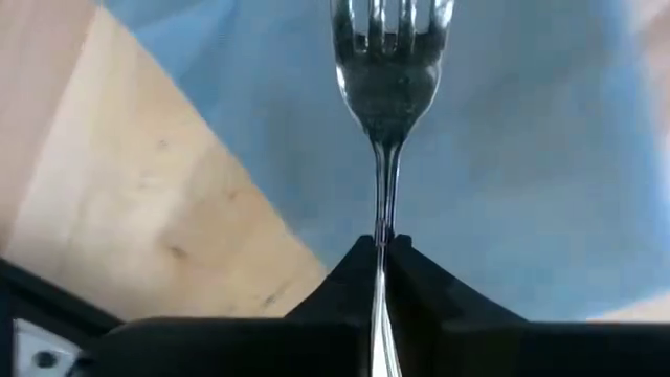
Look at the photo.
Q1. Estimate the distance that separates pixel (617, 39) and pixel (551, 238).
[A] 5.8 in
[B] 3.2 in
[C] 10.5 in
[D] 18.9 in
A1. [B]

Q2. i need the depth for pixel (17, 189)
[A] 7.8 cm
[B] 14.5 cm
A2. [B]

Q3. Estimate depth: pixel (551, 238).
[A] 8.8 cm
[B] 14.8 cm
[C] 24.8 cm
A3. [B]

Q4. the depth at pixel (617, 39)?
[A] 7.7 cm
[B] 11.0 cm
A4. [B]

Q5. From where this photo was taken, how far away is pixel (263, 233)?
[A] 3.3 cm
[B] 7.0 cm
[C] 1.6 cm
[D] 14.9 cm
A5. [D]

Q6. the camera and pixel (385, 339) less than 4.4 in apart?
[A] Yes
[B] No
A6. [A]

